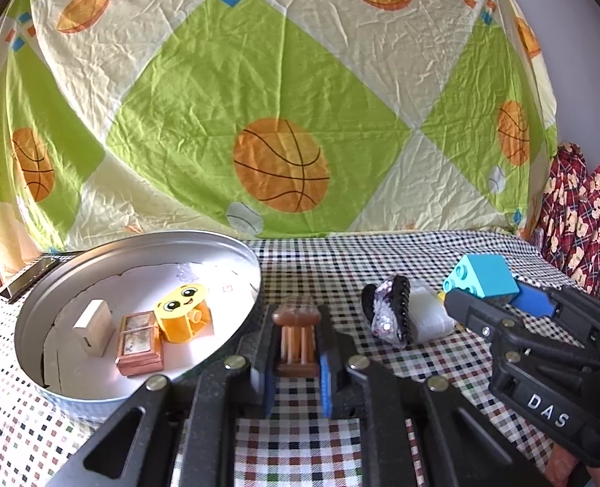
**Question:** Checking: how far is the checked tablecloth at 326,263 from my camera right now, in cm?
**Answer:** 38.2 centimetres.

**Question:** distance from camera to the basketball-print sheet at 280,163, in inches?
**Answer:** 15.5 inches.

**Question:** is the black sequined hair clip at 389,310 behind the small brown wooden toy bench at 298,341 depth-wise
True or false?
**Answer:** True.

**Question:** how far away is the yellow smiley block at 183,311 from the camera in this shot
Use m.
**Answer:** 0.210 metres.

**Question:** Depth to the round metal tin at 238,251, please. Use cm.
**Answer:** 29.1 centimetres.

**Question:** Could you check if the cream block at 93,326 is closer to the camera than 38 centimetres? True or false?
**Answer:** True.

